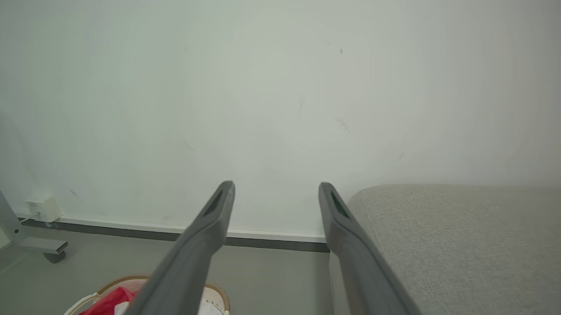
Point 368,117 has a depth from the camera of 51.4 cm.
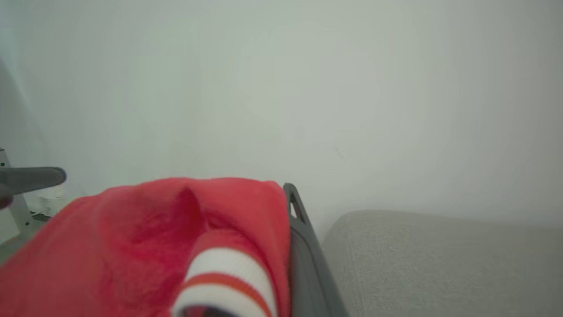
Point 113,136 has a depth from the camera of 68.0 cm.
